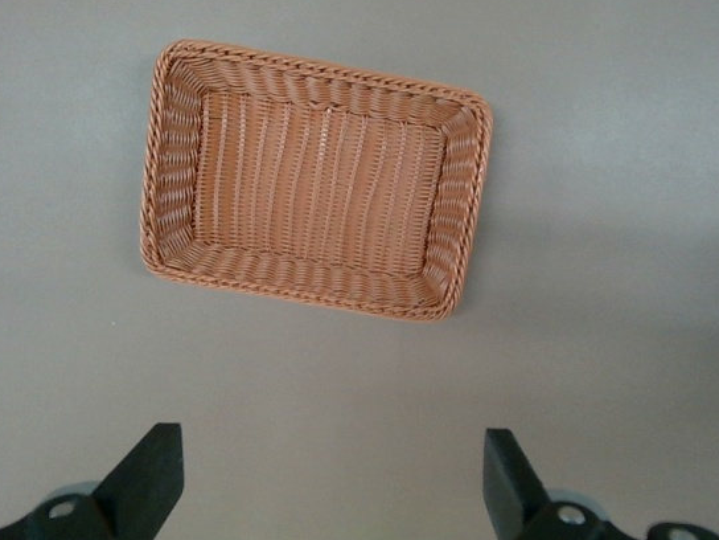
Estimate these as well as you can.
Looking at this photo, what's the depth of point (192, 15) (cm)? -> 55.0 cm
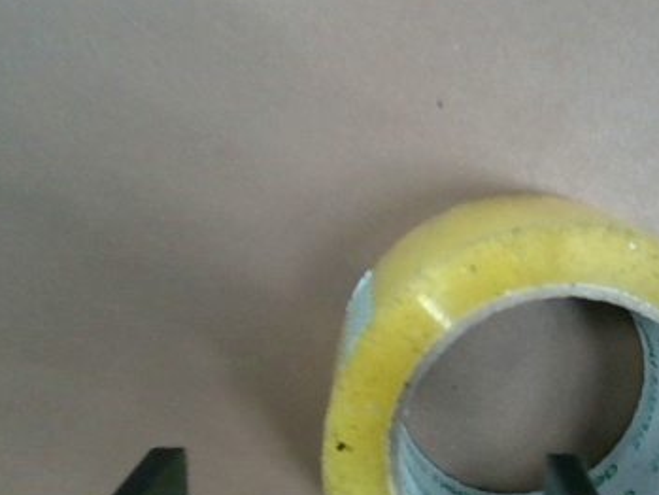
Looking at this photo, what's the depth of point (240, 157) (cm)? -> 20.2 cm
